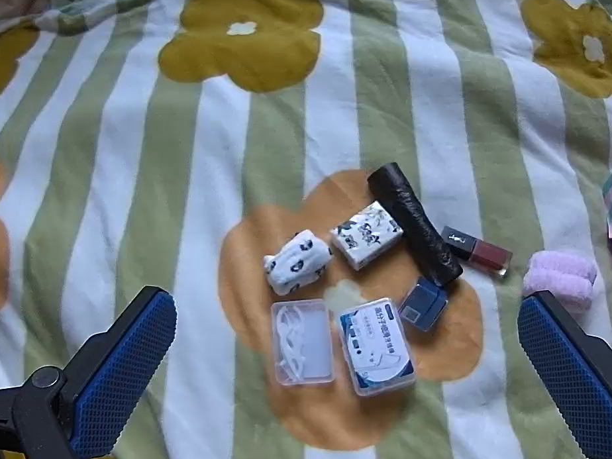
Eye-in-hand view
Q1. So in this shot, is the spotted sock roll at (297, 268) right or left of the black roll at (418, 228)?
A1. Left

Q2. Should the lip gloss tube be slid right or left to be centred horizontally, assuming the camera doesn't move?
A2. Left

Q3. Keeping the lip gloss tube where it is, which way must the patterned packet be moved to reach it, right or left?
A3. Right

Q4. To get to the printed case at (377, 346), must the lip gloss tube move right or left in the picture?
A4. Left

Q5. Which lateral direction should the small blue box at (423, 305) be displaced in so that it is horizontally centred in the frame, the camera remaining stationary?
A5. Left

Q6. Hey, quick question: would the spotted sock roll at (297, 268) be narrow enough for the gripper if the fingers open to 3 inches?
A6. Yes

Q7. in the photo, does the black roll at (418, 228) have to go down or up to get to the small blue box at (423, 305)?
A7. Down

